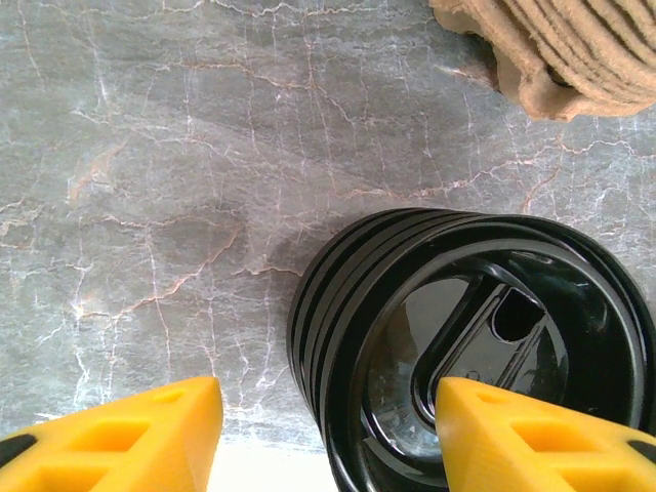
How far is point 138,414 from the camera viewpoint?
0.234 feet

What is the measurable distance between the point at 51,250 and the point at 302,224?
3.41 inches

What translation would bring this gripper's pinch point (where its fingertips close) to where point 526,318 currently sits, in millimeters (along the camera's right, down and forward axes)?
(56, -15, 19)

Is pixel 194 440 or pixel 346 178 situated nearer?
pixel 194 440

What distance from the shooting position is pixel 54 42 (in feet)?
0.432

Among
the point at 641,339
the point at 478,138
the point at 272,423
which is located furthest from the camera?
the point at 478,138

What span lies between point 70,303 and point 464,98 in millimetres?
174

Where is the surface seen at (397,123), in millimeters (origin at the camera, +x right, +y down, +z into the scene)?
(31, -51, 166)

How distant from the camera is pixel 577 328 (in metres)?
0.113

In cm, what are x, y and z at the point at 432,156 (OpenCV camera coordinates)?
(4.6, -3.9, 17.1)

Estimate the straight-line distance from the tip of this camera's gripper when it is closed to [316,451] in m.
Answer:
0.083

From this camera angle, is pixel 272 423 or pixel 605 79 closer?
pixel 605 79

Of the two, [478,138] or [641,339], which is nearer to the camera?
[641,339]

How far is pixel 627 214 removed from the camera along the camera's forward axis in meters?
0.203

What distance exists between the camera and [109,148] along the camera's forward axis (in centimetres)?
13.7

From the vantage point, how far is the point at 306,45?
15.5cm

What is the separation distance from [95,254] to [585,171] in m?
0.217

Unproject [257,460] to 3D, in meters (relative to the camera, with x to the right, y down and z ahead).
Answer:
(-0.025, 0.083, 0.155)

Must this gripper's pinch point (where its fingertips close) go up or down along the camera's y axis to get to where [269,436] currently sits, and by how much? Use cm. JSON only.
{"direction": "down", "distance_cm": 3.9}

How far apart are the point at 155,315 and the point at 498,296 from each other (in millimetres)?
114

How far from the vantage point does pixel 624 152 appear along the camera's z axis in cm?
20.1

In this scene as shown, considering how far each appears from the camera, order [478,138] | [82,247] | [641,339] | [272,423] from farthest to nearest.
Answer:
1. [478,138]
2. [272,423]
3. [82,247]
4. [641,339]

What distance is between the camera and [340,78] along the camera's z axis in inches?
6.26

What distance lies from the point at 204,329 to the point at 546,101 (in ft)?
0.465

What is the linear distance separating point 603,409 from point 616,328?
0.084 ft

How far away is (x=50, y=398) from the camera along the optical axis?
0.443 feet

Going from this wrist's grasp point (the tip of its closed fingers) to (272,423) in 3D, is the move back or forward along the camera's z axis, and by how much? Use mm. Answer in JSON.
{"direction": "forward", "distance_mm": 63}
